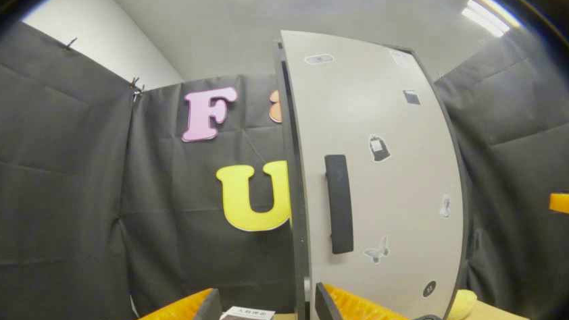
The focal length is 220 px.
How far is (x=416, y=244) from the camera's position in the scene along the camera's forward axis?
35.6 centimetres

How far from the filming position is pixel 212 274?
32.86 inches

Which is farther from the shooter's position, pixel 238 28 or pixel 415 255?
pixel 238 28

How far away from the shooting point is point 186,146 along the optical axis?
40.58 inches

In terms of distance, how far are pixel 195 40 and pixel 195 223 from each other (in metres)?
2.401

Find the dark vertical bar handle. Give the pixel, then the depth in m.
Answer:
(338, 204), 0.352 m

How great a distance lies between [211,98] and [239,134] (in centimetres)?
31.8

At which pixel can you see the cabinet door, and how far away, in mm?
(382, 195), 379 mm

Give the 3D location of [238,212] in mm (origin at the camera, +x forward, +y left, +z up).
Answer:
(926, 204, -269)

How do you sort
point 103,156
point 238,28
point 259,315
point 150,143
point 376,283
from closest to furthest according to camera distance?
point 376,283
point 259,315
point 103,156
point 150,143
point 238,28

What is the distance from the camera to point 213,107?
1.125 metres

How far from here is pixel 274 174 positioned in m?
0.988

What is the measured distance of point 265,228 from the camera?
0.905 meters

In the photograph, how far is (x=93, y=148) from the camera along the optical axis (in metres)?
0.734

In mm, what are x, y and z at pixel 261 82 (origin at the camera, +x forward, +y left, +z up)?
(1215, 125, 529)

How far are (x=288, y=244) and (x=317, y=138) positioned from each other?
69.2 centimetres

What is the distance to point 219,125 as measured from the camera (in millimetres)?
1094

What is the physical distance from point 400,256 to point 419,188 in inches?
6.51

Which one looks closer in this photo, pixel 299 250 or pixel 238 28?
pixel 299 250
